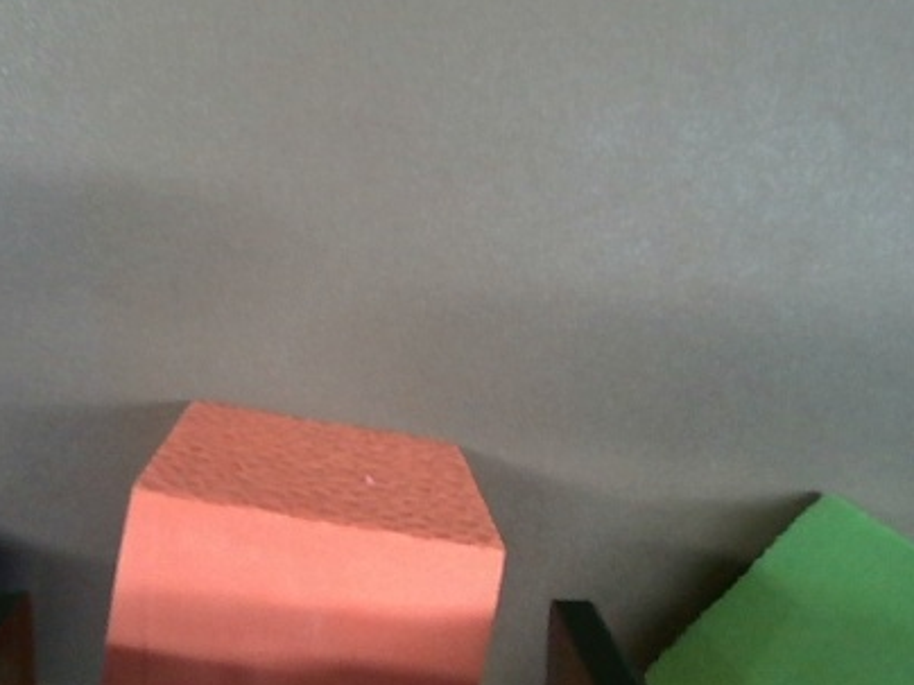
Prompt: Explaining to a person looking back at the camera: is the green block at (854, 649) on their left or right relative to the orange block at (306, 588)?
A. left
B. right
Response: A

Prompt: Suppose this photo were printed on window glass so it reads correctly from indoors. Seen from outdoors, is the orange block at (306, 588) to the right or left of the green block at (854, 649)?
A. right
B. left
Response: A

